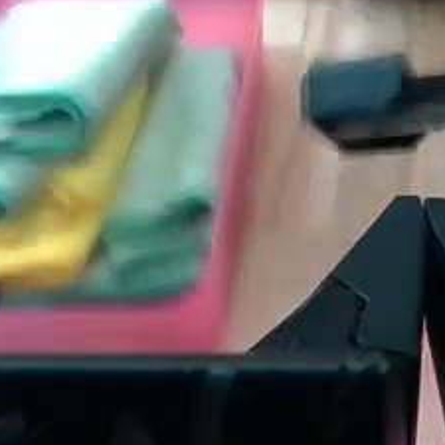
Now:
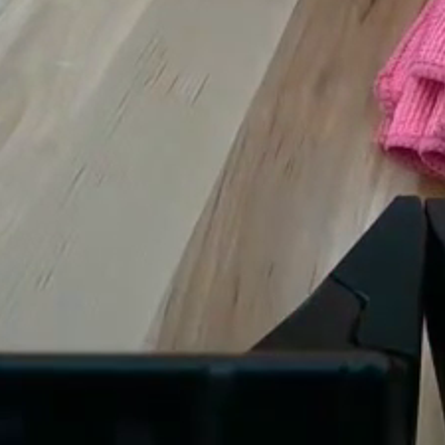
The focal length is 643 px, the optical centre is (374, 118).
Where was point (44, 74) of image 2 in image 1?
out of view
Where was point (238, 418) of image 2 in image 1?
on the gripper
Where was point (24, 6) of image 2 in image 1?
out of view
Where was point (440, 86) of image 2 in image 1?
out of view
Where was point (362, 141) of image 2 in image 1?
out of view
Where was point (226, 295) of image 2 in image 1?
out of view
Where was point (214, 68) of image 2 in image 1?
out of view
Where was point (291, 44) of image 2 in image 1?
out of view
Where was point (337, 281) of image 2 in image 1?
on the gripper
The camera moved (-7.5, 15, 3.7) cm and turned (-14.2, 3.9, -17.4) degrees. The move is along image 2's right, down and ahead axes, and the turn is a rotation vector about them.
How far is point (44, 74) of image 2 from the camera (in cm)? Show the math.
Match in image 1: out of view, so can't triangulate
Depth: about 18.8 cm
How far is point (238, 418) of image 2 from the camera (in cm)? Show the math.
Match in image 1: it moves with the camera, so can't triangulate
Depth: about 3.5 cm
